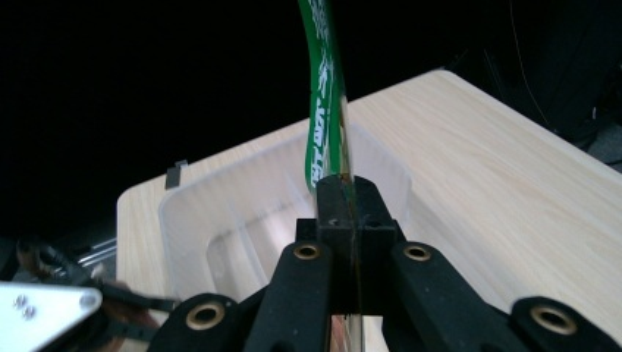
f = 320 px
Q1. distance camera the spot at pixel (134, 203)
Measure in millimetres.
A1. 464 millimetres

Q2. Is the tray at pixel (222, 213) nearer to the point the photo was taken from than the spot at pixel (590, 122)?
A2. yes

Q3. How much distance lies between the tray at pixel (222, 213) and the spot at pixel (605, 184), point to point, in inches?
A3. 18.0 inches

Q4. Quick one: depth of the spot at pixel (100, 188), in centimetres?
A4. 97.8 centimetres

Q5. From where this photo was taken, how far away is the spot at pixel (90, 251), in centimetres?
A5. 120.8 centimetres

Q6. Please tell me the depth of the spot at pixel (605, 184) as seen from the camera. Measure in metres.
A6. 0.376 metres

